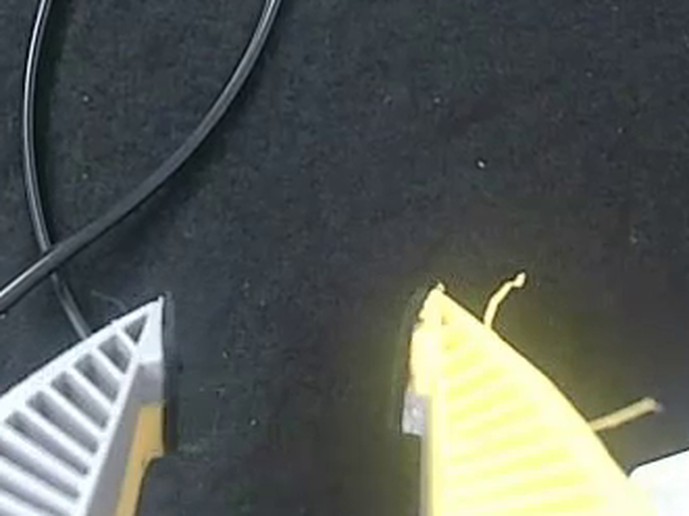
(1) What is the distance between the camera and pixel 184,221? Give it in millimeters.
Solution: 196 mm
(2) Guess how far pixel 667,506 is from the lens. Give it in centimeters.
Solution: 18 cm
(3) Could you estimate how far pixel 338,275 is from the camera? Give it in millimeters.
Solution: 197 mm
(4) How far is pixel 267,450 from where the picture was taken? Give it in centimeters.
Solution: 18 cm
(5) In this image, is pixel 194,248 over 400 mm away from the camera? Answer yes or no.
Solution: no
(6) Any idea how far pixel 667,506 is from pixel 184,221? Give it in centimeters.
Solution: 11 cm
